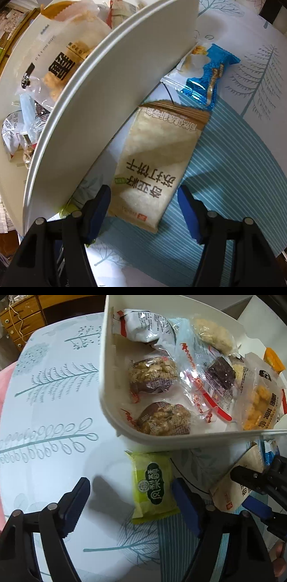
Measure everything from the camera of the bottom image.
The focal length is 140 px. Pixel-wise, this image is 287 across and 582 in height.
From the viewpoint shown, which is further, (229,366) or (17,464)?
(229,366)

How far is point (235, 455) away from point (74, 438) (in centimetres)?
20.9

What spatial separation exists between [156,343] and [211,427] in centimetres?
12.8

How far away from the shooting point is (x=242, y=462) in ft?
0.50

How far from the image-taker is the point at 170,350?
0.460 feet

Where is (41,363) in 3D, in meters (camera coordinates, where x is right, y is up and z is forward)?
(-0.159, 0.125, 0.147)

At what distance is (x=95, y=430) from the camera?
0.14m

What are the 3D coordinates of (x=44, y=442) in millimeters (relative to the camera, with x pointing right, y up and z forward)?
(-110, -3, 124)

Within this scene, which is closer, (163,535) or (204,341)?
(163,535)

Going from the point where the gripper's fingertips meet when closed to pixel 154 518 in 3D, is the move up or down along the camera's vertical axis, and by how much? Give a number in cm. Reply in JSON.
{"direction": "down", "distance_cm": 3.5}

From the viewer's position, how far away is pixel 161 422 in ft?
0.38

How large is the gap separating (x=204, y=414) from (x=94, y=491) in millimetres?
149

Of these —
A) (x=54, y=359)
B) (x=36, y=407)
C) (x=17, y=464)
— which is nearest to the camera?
(x=17, y=464)

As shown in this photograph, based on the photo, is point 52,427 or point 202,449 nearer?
point 52,427

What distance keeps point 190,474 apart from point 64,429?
14.9cm

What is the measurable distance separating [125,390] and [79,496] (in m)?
0.11

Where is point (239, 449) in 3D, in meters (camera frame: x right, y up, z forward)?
(0.144, -0.014, 0.165)

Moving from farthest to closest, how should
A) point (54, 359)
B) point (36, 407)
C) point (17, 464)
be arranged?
1. point (54, 359)
2. point (36, 407)
3. point (17, 464)

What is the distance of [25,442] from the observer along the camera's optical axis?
0.12m

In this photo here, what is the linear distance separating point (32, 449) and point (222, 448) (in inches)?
9.35

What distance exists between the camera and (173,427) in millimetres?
118

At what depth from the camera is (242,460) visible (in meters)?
0.15

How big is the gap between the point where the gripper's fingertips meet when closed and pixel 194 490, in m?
0.07

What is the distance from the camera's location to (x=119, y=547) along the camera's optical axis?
0.363 ft

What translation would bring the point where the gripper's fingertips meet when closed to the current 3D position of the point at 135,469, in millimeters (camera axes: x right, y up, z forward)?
(6, 12, -8)

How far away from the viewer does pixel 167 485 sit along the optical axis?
11.9 centimetres

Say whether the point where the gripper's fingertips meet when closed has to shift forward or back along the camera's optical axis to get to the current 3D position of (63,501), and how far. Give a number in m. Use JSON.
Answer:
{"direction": "back", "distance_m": 0.059}
